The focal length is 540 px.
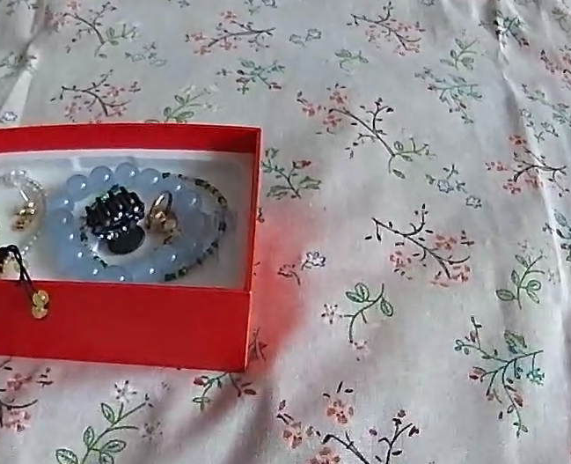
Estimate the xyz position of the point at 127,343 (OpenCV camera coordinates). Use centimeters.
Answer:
(-6.4, 4.4, 20.9)

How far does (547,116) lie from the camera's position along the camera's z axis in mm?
348

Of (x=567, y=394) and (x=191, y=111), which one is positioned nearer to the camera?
(x=567, y=394)

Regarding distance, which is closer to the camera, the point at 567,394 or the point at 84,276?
the point at 84,276

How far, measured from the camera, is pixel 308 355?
0.224 m

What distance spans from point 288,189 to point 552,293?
15.0 centimetres

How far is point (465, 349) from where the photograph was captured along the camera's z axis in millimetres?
236

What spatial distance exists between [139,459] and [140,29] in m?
0.308

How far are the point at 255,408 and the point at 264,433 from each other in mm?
11

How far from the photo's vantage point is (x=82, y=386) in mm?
210

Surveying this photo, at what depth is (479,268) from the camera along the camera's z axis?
10.41 inches

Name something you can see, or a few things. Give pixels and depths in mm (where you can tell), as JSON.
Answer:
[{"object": "blue bracelet", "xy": [75, 252]}, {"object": "black clip", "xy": [115, 214], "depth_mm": 211}]

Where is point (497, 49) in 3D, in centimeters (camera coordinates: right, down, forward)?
(16.4, -15.0, 38.7)

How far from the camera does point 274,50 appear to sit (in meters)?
0.371

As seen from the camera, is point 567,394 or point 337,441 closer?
point 337,441

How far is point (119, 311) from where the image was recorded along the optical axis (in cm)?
19.1

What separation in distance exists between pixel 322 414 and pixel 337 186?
13.0 centimetres

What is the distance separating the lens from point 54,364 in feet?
0.708
